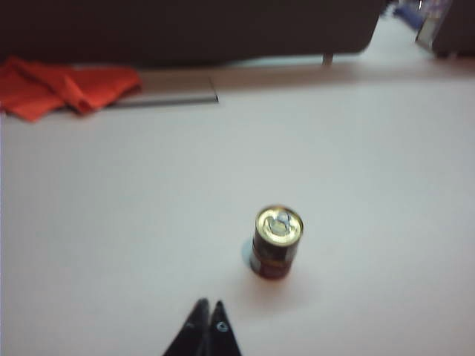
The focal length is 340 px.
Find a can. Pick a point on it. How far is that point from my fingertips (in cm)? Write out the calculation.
Where the fingertips would meet: at (210, 313), depth ~ 9.5 cm
Can: at (279, 225), depth ~ 37.4 cm
Ahead = object depth - fingertip depth = 37.4 - 9.5 = 27.9 cm
Right of the fingertips ~ 4.9 cm
Down from the fingertips ~ 1.4 cm
Distance = sqrt(ahead**2 + right**2 + down**2) = sqrt(27.9**2 + 4.9**2 + 1.4**2) = 28.4 cm
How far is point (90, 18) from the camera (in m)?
0.617
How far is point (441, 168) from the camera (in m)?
0.593
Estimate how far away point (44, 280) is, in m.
0.375
